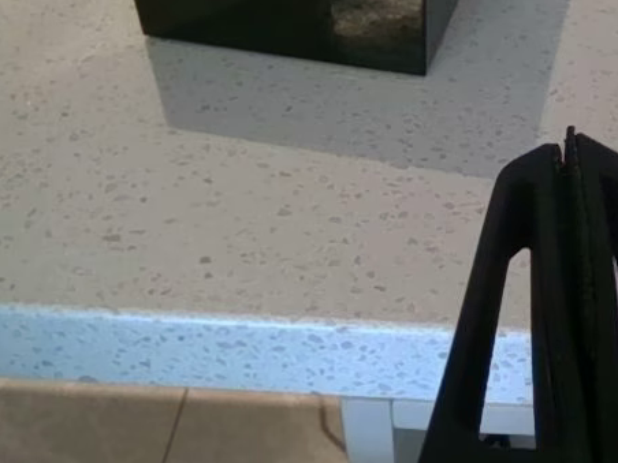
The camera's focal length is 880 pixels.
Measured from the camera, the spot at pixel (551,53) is 375 mm away.
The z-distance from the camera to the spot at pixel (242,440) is 1221 mm.
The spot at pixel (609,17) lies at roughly 392 mm from the camera.
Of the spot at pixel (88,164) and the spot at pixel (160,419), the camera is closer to the spot at pixel (88,164).
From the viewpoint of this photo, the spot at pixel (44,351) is 316 mm away.
